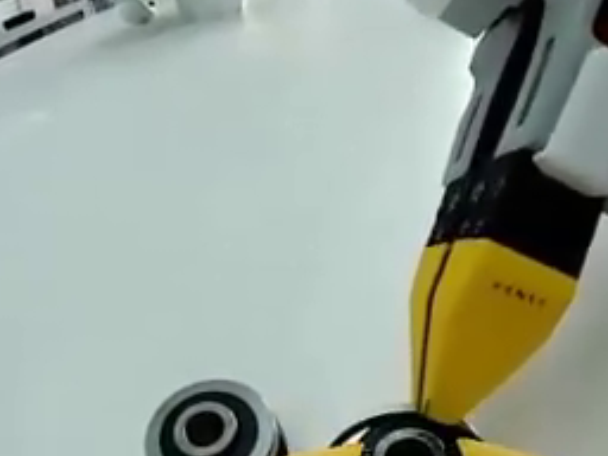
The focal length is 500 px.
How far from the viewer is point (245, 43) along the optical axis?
580 millimetres

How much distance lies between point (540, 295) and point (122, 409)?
152mm

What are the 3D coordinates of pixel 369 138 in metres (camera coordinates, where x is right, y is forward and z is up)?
(0.041, 0.318, 0.057)

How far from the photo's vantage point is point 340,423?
0.156 m

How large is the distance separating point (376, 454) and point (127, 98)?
446 millimetres

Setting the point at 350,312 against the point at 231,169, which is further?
the point at 231,169

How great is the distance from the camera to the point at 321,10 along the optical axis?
690 mm

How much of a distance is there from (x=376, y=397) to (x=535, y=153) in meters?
0.099

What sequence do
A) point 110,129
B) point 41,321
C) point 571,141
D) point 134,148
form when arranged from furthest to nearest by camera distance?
point 110,129 > point 134,148 > point 41,321 > point 571,141

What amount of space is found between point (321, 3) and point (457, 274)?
0.726m

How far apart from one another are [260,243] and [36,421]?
0.134 meters

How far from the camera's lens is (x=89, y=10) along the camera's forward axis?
2152 mm

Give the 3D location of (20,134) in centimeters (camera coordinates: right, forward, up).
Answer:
(-30.4, 46.0, 9.2)

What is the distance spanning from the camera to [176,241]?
0.842ft

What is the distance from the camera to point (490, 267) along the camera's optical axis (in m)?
0.101

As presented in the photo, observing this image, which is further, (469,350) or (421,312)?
(421,312)

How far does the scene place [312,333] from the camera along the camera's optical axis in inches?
7.49

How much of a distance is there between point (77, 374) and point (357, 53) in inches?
15.86

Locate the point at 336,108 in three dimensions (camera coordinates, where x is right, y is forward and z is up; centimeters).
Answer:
(2.2, 36.7, 8.9)

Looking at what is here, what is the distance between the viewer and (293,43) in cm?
54.8

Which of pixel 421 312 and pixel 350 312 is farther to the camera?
pixel 350 312

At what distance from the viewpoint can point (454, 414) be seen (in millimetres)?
113

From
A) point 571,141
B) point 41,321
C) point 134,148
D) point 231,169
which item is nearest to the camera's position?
point 571,141
